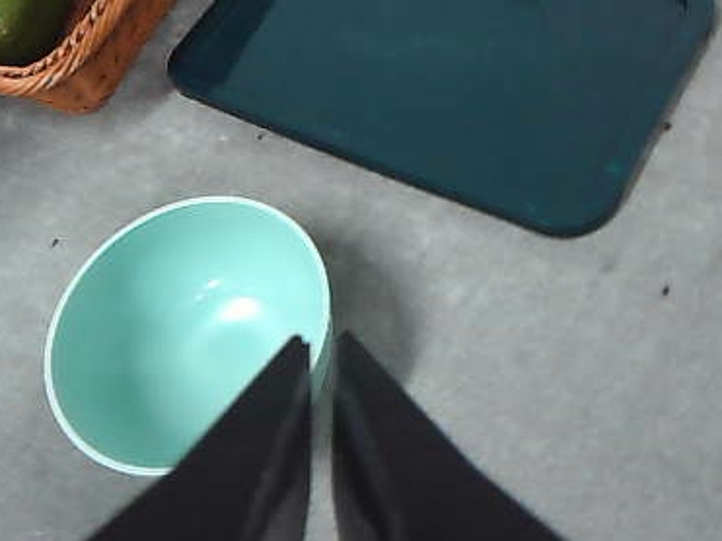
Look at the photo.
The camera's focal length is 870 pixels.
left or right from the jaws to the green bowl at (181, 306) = Left
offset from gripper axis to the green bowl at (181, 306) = 63 millimeters left, then 141 millimeters down
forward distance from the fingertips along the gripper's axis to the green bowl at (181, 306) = 249 millimeters
